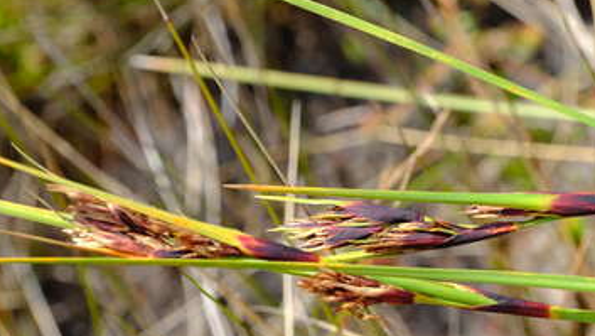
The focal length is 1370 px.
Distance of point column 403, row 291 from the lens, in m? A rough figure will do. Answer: 0.20 m.
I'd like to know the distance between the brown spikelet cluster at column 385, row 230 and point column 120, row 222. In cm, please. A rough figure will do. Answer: 4 cm.
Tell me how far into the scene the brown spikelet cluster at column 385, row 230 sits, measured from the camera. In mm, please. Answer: 194 mm.
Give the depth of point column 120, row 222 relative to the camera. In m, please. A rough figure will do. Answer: 0.20 m.
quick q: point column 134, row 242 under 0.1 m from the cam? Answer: No.
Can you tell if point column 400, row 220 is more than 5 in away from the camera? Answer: Yes.
